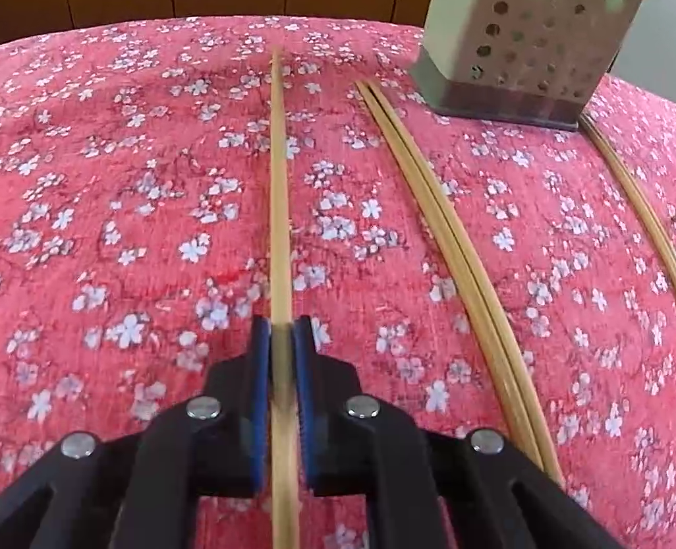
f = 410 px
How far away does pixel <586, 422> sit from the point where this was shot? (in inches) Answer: ~5.1 in
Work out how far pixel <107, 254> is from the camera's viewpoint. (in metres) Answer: ~0.134 m
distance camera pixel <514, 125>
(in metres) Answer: ~0.232 m
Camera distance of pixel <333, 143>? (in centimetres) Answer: ~18.8 cm
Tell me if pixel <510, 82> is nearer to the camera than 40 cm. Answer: yes
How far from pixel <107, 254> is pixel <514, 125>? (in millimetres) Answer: ~241 mm
